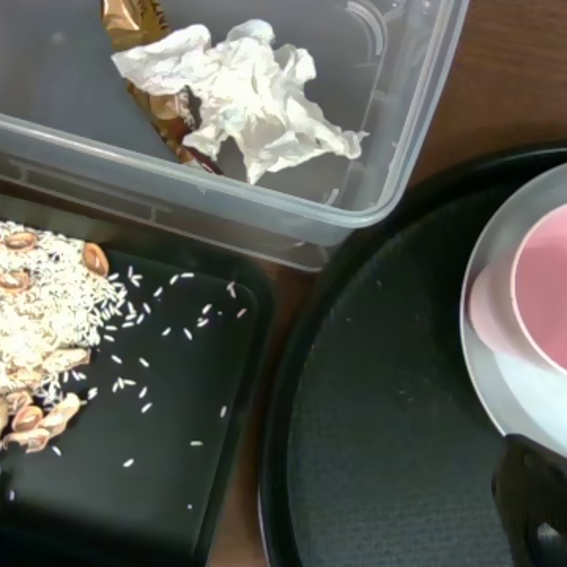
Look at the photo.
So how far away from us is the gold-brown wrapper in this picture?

Approximately 28.4cm

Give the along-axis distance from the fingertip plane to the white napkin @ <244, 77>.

Approximately 21.9cm

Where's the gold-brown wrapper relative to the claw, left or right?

Left

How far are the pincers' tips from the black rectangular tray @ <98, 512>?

Approximately 22.3cm

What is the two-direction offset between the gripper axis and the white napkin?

Left: 0.3cm, then up: 5.2cm

